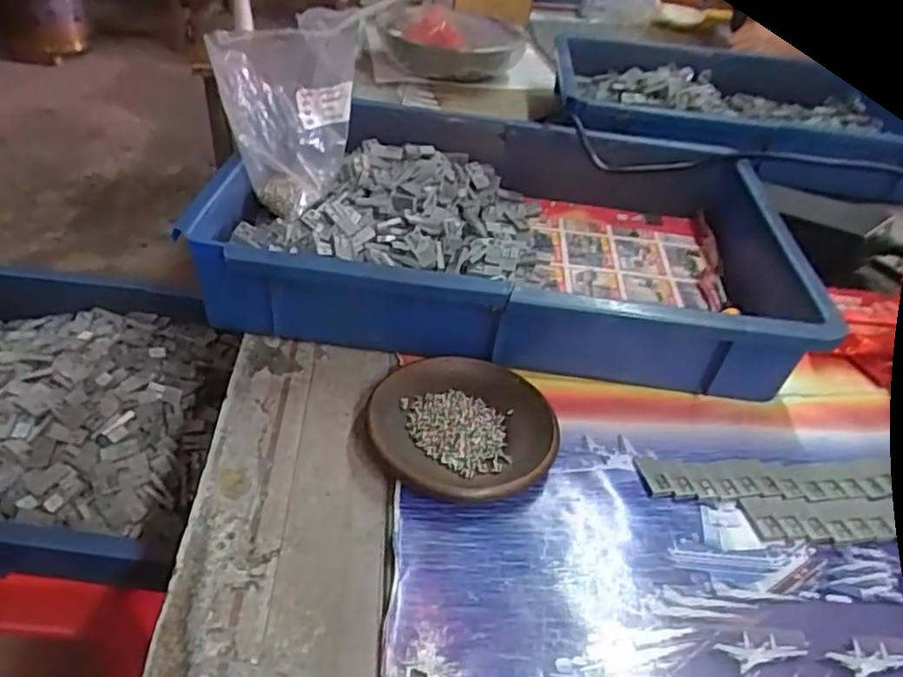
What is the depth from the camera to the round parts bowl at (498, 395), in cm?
41.0
